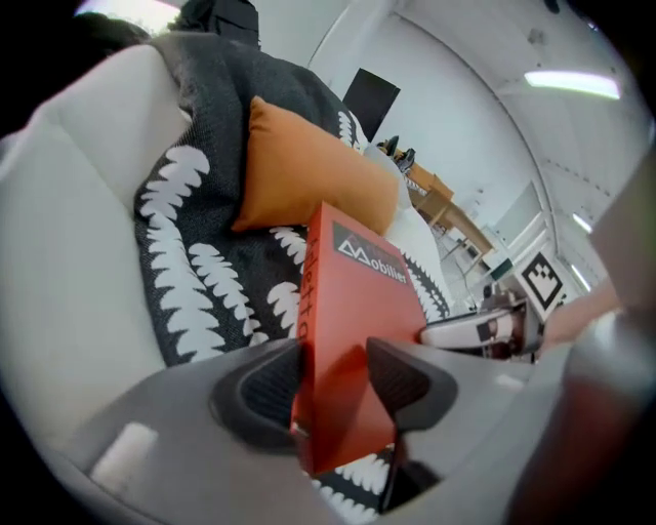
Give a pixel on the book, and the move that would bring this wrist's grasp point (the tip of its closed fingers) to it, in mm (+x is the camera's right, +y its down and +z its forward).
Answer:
(354, 338), offset (8, 2, -5)

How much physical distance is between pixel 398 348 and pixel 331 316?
0.159 feet

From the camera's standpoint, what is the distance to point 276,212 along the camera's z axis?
20.0cm

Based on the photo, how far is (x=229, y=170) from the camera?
0.138 metres

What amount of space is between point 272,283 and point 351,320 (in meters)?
0.113

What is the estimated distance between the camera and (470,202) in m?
2.225

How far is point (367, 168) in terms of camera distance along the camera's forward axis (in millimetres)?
259

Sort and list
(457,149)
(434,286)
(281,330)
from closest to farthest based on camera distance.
(281,330)
(434,286)
(457,149)

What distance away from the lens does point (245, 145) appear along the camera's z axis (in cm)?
15.3

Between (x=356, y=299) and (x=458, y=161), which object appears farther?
(x=458, y=161)

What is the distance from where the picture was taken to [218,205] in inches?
5.83

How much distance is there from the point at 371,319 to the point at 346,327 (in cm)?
2.5

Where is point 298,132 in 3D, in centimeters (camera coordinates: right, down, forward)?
(-4.6, -17.7, 17.0)

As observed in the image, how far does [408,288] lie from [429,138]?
9.512 ft

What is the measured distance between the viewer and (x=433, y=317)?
11.49 inches

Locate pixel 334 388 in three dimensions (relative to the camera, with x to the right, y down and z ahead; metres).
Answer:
(0.001, 0.082, 0.084)

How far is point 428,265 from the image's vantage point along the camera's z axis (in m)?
0.385

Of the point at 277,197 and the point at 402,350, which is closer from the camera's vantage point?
the point at 402,350
